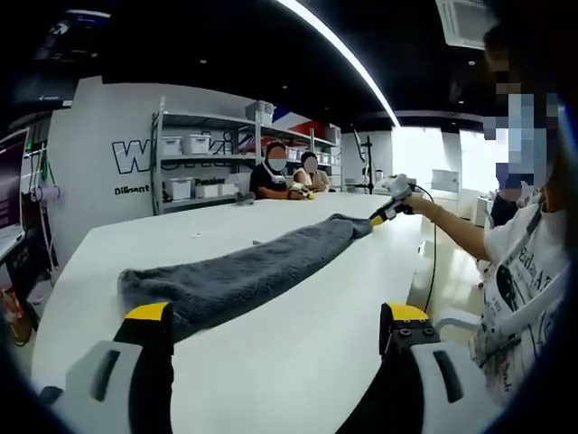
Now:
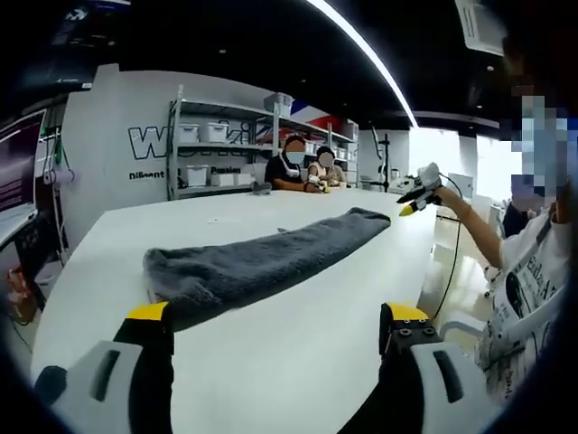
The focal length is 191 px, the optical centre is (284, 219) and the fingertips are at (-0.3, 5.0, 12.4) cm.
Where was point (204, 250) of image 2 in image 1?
[176, 269]
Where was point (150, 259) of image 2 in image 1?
[124, 281]
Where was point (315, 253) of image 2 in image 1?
[287, 267]
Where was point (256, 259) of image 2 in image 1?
[227, 275]
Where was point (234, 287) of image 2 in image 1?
[201, 307]
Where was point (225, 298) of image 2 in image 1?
[193, 320]
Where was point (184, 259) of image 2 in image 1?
[156, 280]
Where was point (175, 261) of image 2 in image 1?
[148, 282]
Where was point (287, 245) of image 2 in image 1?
[261, 259]
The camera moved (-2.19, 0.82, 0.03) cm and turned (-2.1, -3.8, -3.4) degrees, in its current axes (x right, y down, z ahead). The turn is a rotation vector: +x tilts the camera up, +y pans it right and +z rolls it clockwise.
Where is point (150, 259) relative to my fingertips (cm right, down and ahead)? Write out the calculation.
In image 1: (124, 281)
Lens distortion: too large to triangulate
Depth ≈ 23.4 cm
Right of the camera ≈ -20.5 cm
Down from the camera ≈ 6.2 cm
Offset = (right, down, depth) - fingertips = (-20.5, 6.2, 23.4) - (-0.3, 5.0, 12.4) = (-20.2, 1.2, 11.0) cm
Between the fingers? no
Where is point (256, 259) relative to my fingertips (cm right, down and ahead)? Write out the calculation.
In image 1: (227, 275)
Lens distortion: too large to triangulate
Depth ≈ 30.7 cm
Right of the camera ≈ -4.7 cm
Down from the camera ≈ 6.6 cm
Offset = (right, down, depth) - fingertips = (-4.7, 6.6, 30.7) - (-0.3, 5.0, 12.4) = (-4.4, 1.6, 18.3) cm
Between the fingers? no
